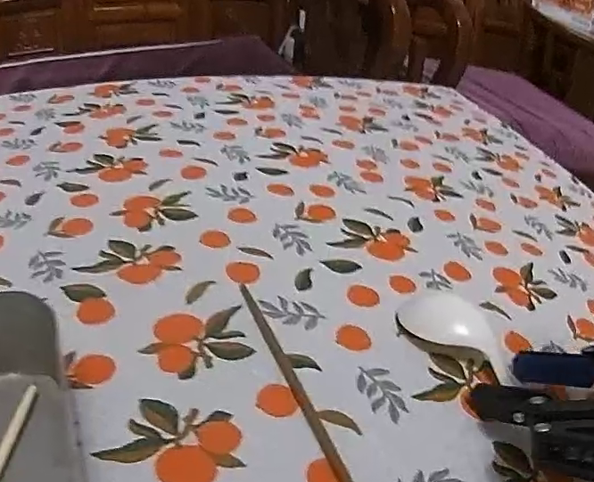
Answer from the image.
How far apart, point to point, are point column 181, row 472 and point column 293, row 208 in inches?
9.6

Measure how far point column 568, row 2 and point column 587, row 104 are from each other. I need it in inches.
18.5

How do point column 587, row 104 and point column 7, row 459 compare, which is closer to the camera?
point column 7, row 459

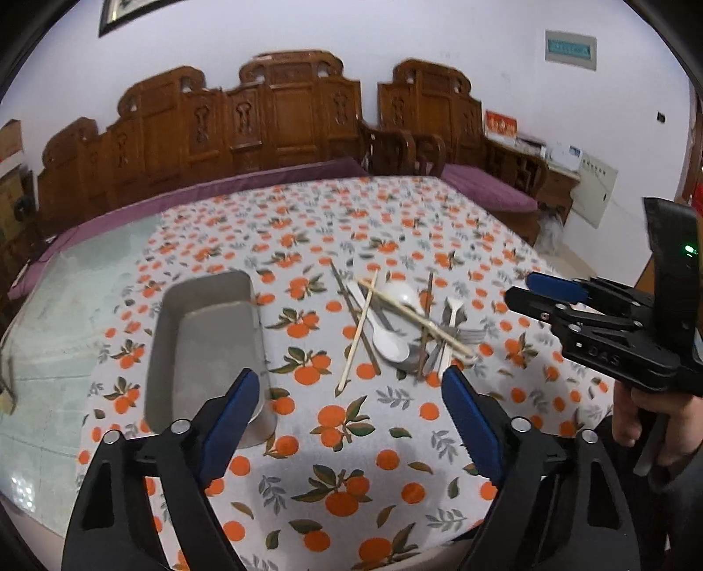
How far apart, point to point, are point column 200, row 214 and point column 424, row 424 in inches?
25.6

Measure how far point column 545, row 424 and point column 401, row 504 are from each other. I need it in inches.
7.4

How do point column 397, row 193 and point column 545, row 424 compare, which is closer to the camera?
point column 545, row 424

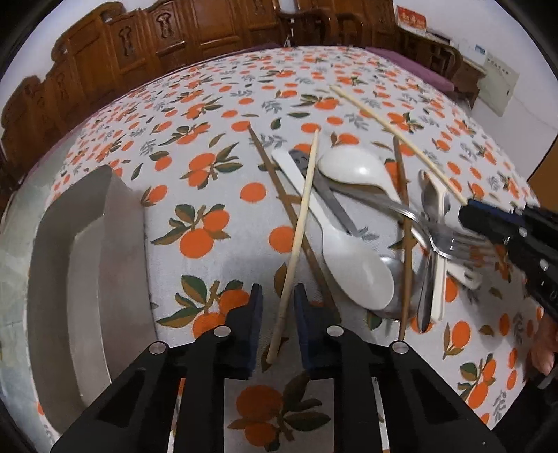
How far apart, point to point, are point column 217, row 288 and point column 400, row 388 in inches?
4.7

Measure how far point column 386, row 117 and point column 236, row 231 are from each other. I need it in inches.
9.3

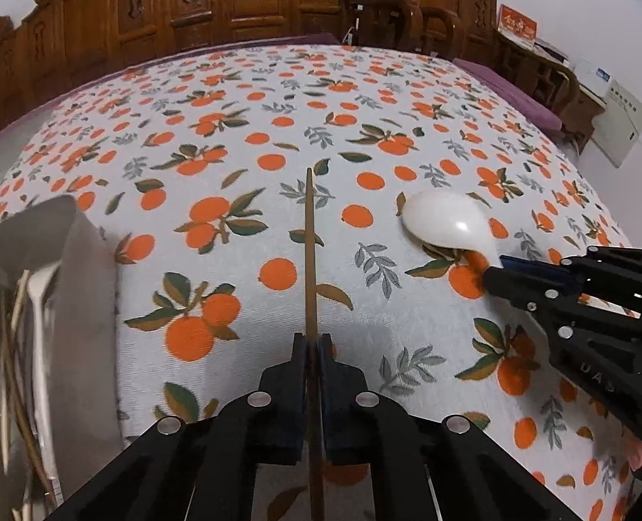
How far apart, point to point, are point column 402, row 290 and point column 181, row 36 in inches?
46.8

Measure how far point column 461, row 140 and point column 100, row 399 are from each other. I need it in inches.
14.5

